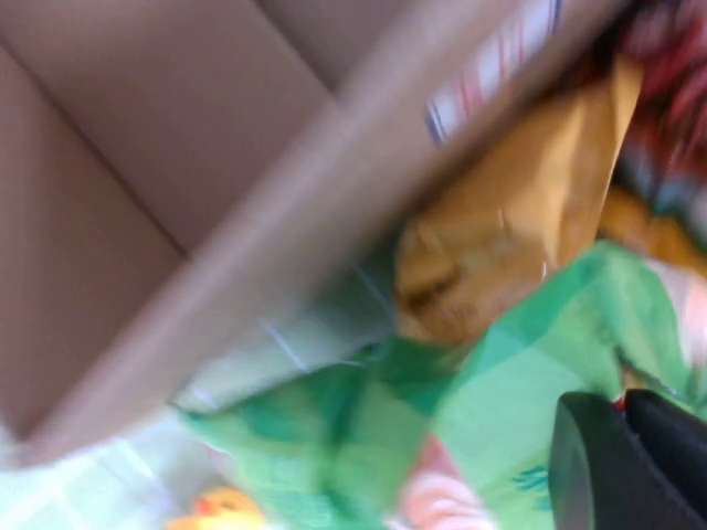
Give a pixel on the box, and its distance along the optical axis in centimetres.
(221, 167), 29 centimeters
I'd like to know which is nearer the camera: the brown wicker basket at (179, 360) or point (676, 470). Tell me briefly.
I can't see the brown wicker basket here.
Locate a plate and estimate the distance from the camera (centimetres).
I don't see the plate anywhere in the frame.
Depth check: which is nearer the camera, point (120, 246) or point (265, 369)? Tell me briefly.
Looking at point (120, 246) and point (265, 369), the camera sits closer to point (120, 246).
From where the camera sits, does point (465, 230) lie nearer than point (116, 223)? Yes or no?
Yes
